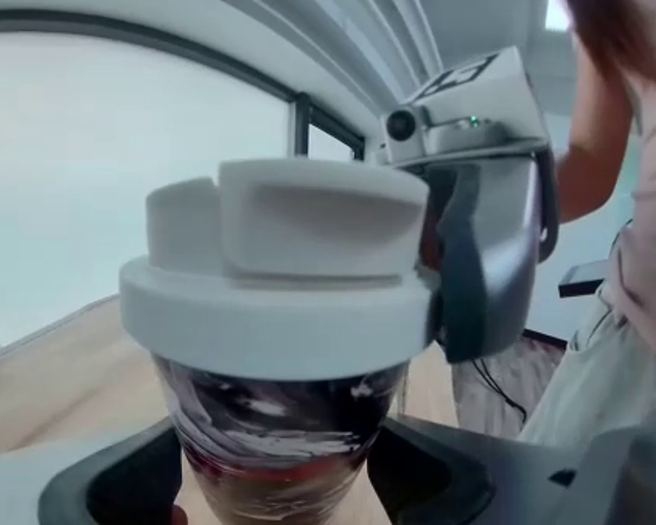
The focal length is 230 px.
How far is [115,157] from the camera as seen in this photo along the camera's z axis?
0.636 meters

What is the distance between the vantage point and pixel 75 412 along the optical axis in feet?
0.389

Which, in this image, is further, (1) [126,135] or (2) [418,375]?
(1) [126,135]

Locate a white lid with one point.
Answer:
(275, 285)

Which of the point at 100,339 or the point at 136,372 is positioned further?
the point at 100,339

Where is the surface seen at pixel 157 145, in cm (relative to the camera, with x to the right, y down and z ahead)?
(-65.3, -51.6, 77.1)

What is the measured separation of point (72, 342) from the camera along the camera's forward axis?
0.228m

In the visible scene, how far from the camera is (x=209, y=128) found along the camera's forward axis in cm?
96.7

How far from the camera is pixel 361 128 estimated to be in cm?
196.1

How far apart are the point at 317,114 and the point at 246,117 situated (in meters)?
0.605

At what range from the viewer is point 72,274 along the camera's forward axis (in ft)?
1.743

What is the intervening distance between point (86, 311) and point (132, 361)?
312 mm

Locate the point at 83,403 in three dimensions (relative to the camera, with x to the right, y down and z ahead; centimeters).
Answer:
(-25.7, 14.3, 13.4)

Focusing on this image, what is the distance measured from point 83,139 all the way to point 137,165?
23.1cm

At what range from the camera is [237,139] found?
1111mm

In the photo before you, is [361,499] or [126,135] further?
[126,135]

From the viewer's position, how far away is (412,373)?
326mm

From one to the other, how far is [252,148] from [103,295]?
3.411ft
